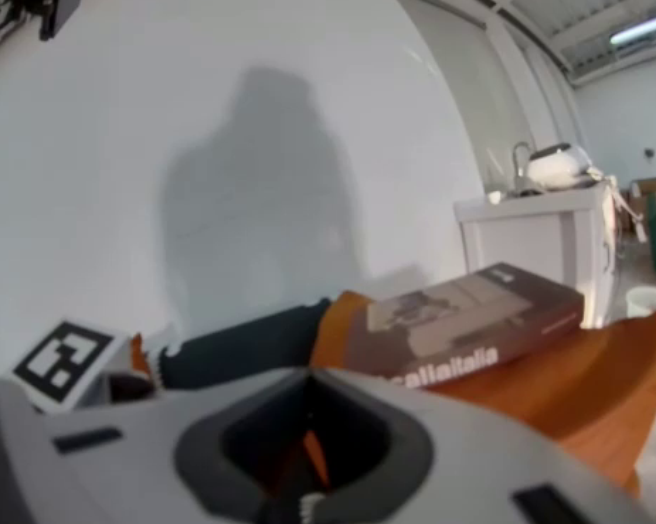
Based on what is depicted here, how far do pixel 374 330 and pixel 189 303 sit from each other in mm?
532

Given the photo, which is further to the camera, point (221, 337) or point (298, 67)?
point (298, 67)

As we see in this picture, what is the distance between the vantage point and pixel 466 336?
173 mm

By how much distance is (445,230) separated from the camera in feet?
2.588

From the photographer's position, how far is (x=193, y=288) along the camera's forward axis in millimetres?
532

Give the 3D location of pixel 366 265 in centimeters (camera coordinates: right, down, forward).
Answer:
(12.3, 1.1, 68.5)

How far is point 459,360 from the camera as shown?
0.157 metres

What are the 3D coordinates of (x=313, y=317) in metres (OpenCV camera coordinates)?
(-0.036, 0.147, 0.547)

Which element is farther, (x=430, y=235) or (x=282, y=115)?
(x=430, y=235)

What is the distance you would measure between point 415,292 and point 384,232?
0.422 metres

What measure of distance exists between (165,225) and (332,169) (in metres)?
0.528

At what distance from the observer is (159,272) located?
1.642 ft

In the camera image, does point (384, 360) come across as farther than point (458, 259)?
No

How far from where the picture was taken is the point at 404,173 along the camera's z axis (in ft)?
2.368

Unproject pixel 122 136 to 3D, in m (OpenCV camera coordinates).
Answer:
(-0.631, -0.402, 0.436)

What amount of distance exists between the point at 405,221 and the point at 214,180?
63.0cm

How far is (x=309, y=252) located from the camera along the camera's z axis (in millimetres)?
628

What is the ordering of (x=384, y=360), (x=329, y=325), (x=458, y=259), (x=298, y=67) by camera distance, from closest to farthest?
1. (x=384, y=360)
2. (x=329, y=325)
3. (x=298, y=67)
4. (x=458, y=259)

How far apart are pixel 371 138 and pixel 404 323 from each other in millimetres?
669

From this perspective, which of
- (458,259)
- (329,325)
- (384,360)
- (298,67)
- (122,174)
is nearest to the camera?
(384,360)

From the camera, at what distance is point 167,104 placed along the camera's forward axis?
1.554 ft

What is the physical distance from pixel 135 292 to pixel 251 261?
1.209 ft

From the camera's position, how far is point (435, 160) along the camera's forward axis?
0.769 metres
